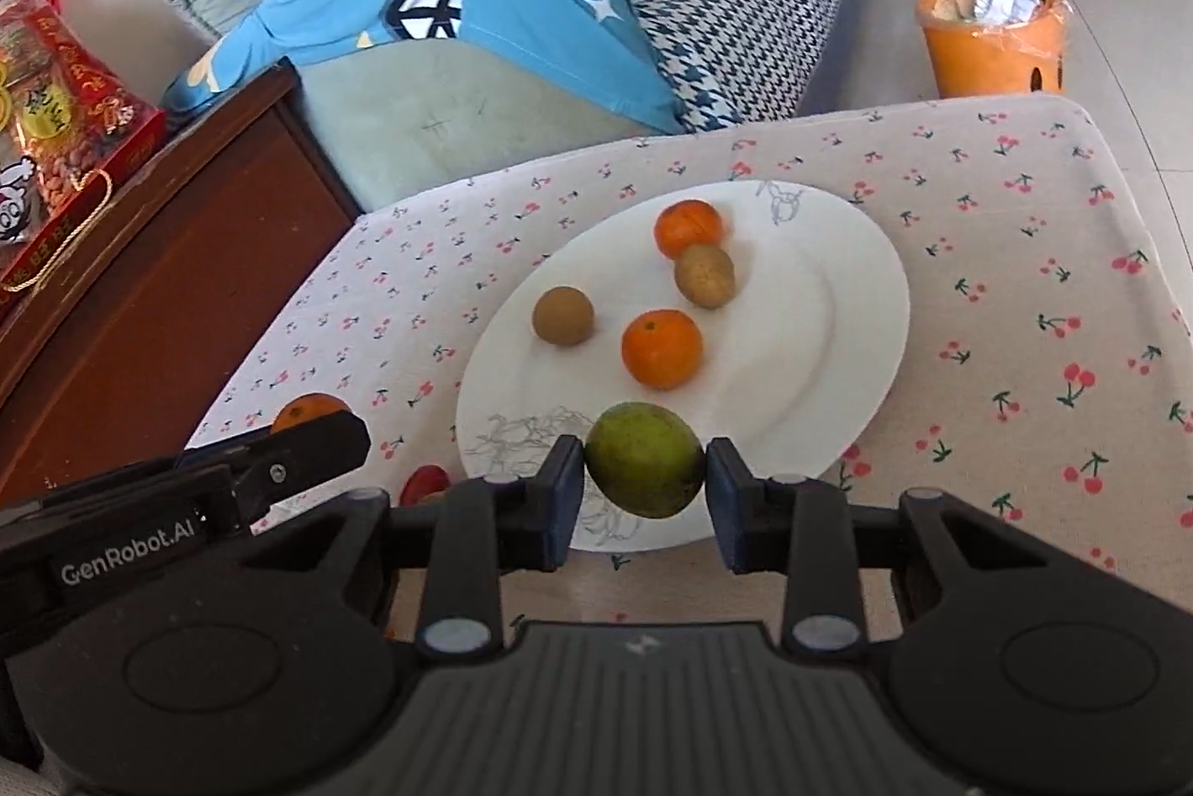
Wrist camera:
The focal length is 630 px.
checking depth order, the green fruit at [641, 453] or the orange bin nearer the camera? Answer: the green fruit
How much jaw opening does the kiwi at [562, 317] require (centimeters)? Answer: 2.9 centimeters
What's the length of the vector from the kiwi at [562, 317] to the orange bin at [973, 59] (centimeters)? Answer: 58.0 centimeters
